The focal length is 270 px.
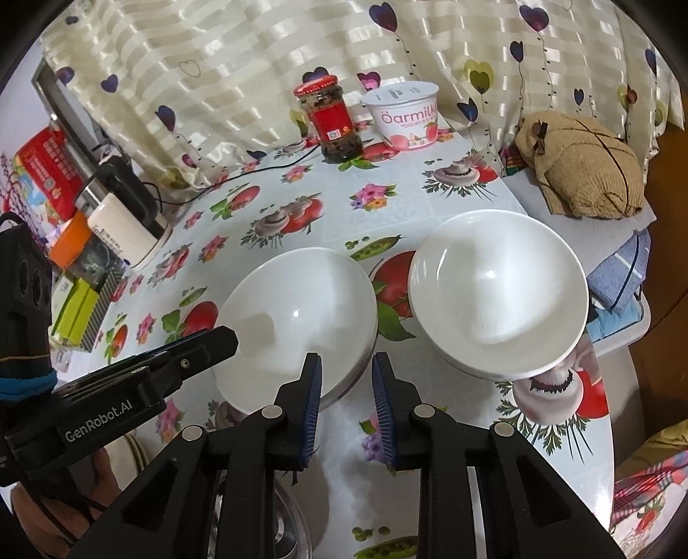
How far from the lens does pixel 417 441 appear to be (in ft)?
0.222

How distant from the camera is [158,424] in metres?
0.224

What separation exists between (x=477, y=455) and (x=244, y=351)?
15.0 cm

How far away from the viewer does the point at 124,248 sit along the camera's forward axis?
411 mm

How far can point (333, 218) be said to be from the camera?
30.2 centimetres

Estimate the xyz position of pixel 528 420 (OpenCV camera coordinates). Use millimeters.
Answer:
(122, 85, 128)

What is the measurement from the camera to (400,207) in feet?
0.901

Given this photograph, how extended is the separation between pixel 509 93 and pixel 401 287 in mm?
475

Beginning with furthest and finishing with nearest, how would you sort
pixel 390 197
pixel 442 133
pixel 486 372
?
pixel 442 133
pixel 390 197
pixel 486 372

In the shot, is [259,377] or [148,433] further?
[148,433]

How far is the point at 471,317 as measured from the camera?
0.174 meters

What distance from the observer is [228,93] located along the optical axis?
35.9 cm

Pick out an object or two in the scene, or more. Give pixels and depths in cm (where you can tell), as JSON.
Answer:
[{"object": "round yogurt tub", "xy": [404, 114], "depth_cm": 28.7}, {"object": "coarse burlap bag", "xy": [580, 168]}, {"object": "glass jar", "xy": [333, 122]}]

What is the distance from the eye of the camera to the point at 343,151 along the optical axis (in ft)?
1.178

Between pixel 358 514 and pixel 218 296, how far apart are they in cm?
27.4

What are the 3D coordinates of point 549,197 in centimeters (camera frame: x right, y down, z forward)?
(38.1, -17.5, 35.5)

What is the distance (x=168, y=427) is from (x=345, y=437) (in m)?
0.206

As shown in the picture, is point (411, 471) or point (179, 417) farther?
point (179, 417)
